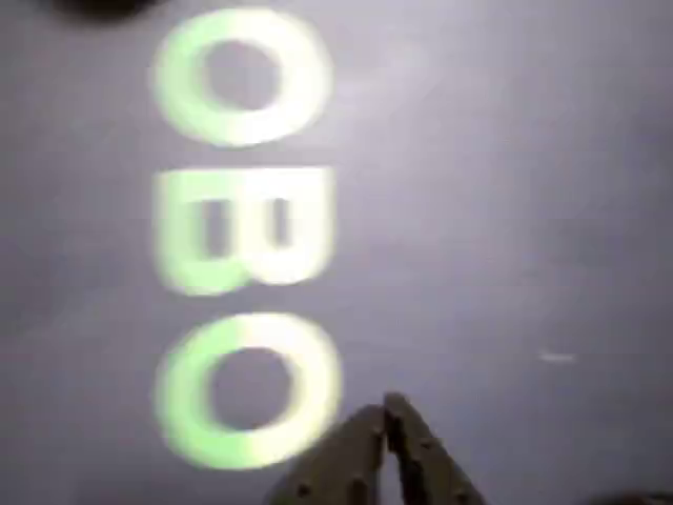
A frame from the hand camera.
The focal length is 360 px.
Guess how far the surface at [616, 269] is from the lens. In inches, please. About 4.9 inches
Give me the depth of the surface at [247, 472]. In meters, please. About 0.097 meters
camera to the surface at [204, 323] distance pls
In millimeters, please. About 95 millimeters
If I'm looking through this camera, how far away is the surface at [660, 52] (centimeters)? About 13.0 centimeters
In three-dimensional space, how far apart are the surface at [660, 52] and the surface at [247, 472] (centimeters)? About 19.8 centimeters
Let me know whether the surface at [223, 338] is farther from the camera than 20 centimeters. No
